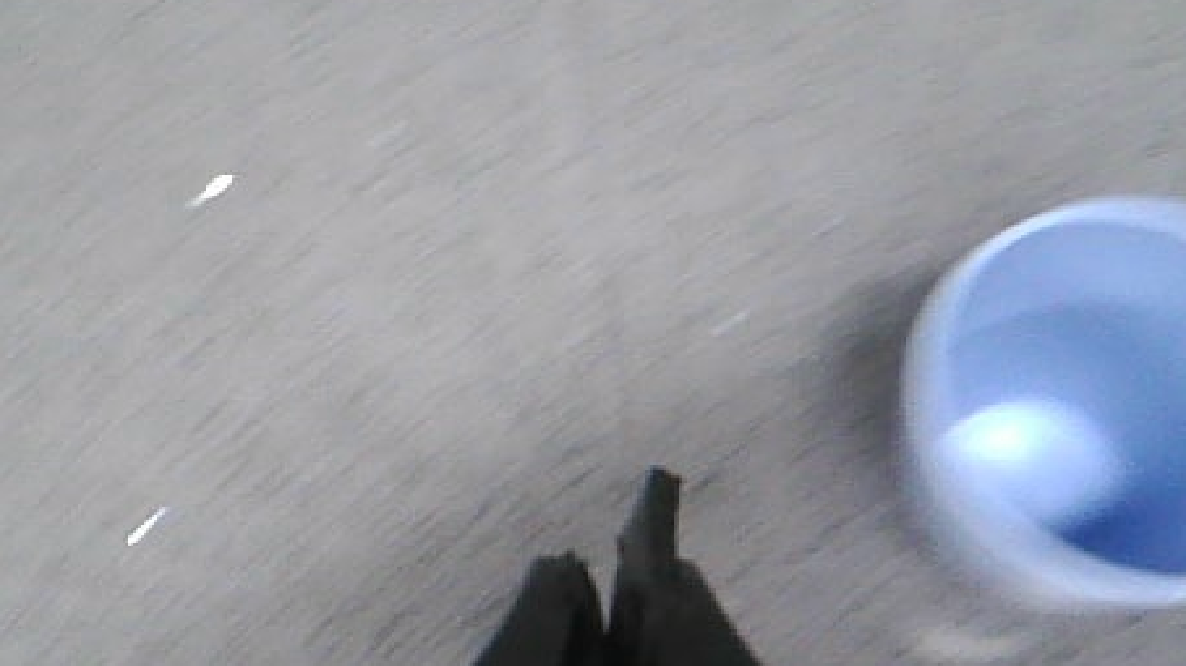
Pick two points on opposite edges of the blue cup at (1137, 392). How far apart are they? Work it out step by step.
Real size ≈ 7.7 cm
Edges: (1113, 199), (1164, 606)
Apparent size = √((1164 − 1113)² + (606 − 199)²) = 410 px
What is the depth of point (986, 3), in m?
0.385
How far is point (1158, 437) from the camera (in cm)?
30.5
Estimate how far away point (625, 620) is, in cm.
11.7
